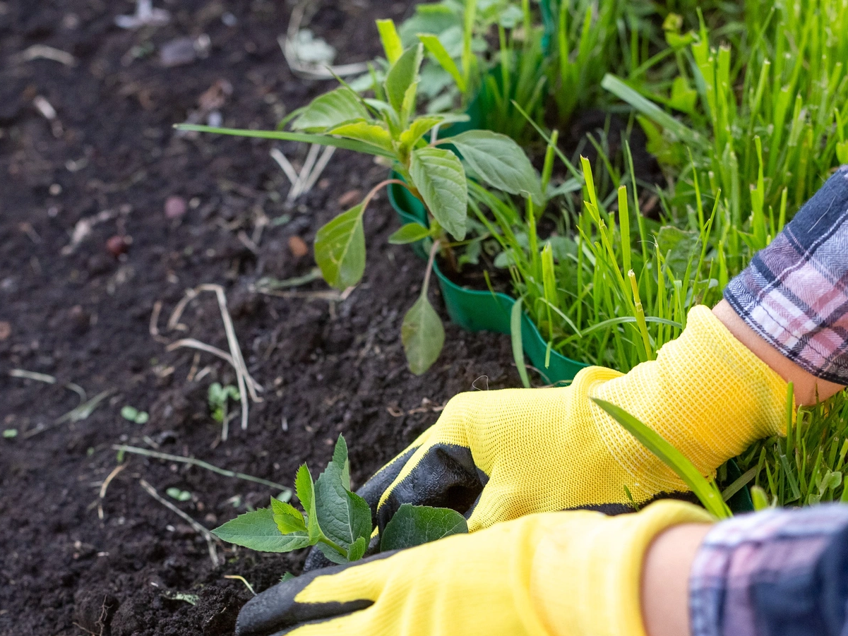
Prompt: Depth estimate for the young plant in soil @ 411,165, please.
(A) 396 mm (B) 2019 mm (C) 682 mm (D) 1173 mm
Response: (C) 682 mm

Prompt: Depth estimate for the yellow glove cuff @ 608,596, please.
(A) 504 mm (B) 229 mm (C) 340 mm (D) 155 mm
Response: (A) 504 mm

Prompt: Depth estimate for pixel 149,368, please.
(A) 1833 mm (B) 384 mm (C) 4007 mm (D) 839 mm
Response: (D) 839 mm

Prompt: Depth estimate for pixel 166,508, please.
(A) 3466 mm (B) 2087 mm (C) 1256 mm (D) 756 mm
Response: (D) 756 mm

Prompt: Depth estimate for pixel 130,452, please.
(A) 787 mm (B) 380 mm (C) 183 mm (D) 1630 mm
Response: (A) 787 mm

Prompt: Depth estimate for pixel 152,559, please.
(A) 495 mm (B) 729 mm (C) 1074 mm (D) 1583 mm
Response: (B) 729 mm

